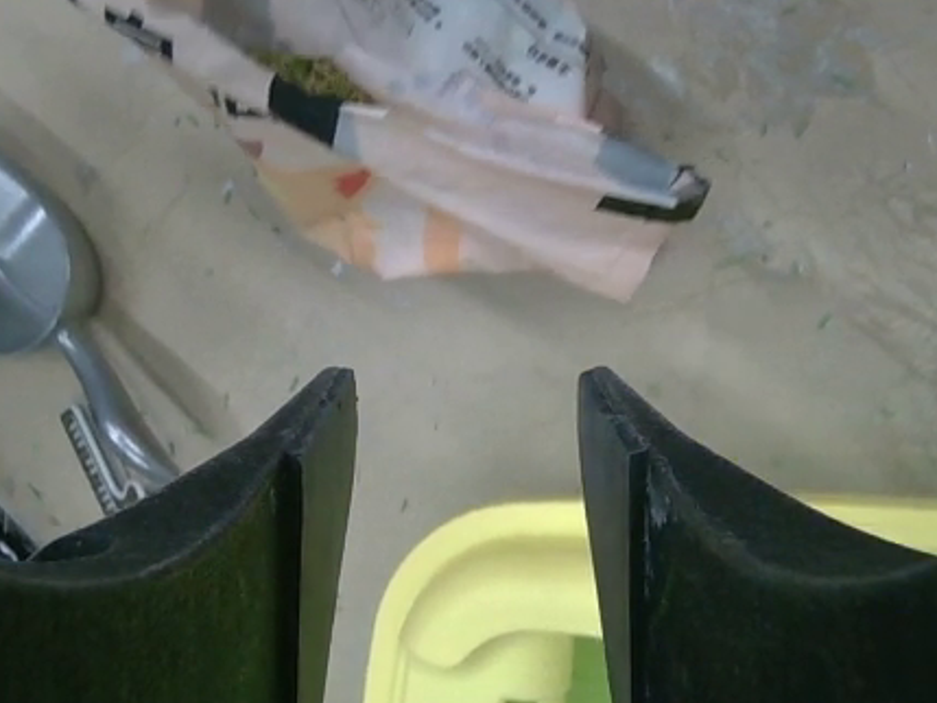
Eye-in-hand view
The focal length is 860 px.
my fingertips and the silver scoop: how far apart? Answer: approximately 15.4 inches
